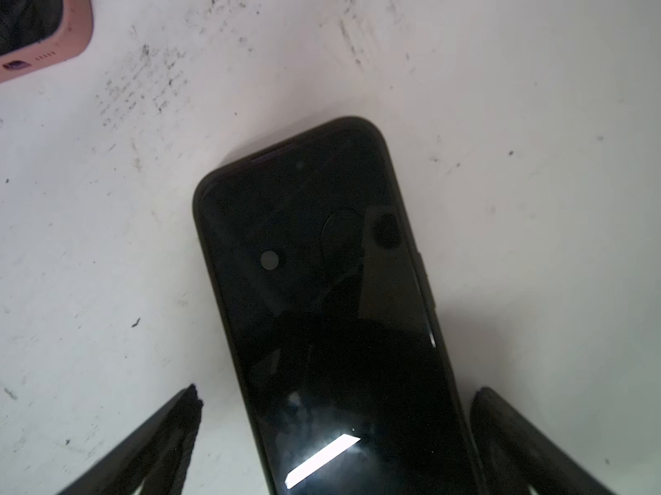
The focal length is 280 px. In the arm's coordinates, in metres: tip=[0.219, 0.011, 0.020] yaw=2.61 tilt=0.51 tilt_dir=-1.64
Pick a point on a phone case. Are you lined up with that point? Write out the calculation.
Phone case: at (355, 122)
Where the gripper would land: (335, 395)
Error right in the image ≈ 0.007 m
Error up in the image ≈ 0.089 m
Image right, in the arm's axes = (cos(yaw), sin(yaw)) = (cos(2.61), sin(2.61)) = (-0.862, 0.507)
Image up, in the arm's axes = (-sin(yaw), cos(yaw)) = (-0.507, -0.862)
Move = error right * image right + error up * image up = 0.007 * (-0.862, 0.507) + 0.089 * (-0.507, -0.862) = (-0.051, -0.073) m
Goal = tip + move = (0.219, 0.011) + (-0.051, -0.073) = (0.168, -0.062) m
Distance to move = sqrt((-0.051)^2 + (-0.073)^2) = 0.089 m
Lined up (within 0.02 m)? 0.089 >= 0.02, so no
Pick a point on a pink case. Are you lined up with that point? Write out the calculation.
Pink case: at (65, 43)
Where the gripper would land: (335, 395)
Error right in the image ≈ -0.117 m
Error up in the image ≈ 0.131 m
Image right, in the arm's axes = (cos(yaw), sin(yaw)) = (cos(2.61), sin(2.61)) = (-0.862, 0.507)
Image up, in the arm's axes = (-sin(yaw), cos(yaw)) = (-0.507, -0.862)
Move = error right * image right + error up * image up = -0.117 * (-0.862, 0.507) + 0.131 * (-0.507, -0.862) = (0.034, -0.172) m
Goal = tip + move = (0.219, 0.011) + (0.034, -0.172) = (0.253, -0.161) m
Distance to move = sqrt(0.034^2 + (-0.172)^2) = 0.175 m
Lined up (within 0.02 m)? 0.175 >= 0.02, so no
